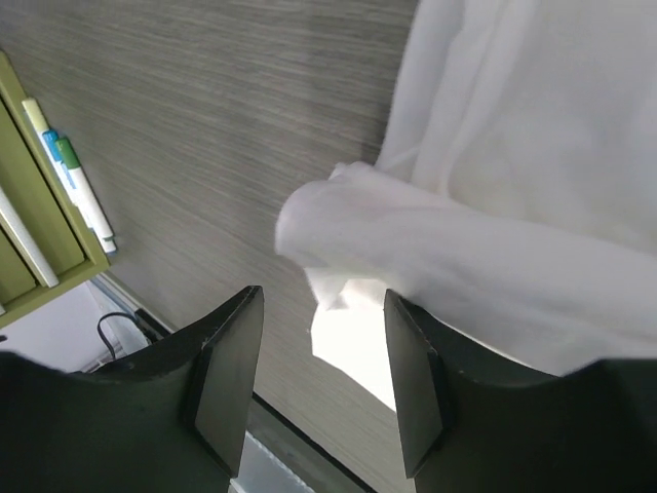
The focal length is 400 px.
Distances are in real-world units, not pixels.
Measure how far the spot at pixel 128,390 and the spot at pixel 121,289 are from each other. A rough figure will do.
=> Roughly 24 inches in a straight line.
The spot at pixel 372,173 or the spot at pixel 121,289, which one's closer?
=> The spot at pixel 372,173, I think.
Tell me the distance between the camera and the spot at pixel 286,447. A rough figure will do.
=> Approximately 18 inches.
